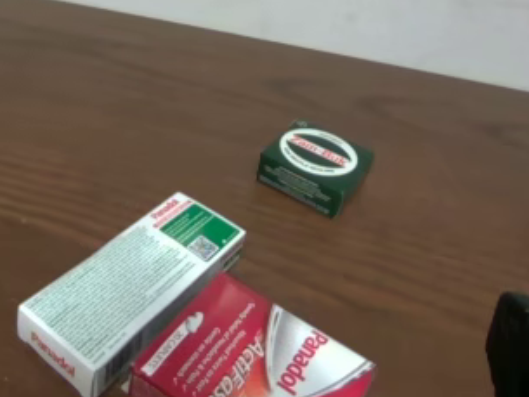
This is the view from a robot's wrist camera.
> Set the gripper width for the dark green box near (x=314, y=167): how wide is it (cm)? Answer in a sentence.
Side to side, the width of the dark green box near (x=314, y=167) is about 6.5 centimetres.
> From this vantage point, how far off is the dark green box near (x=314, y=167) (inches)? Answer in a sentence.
The depth of the dark green box near (x=314, y=167) is 15.1 inches.
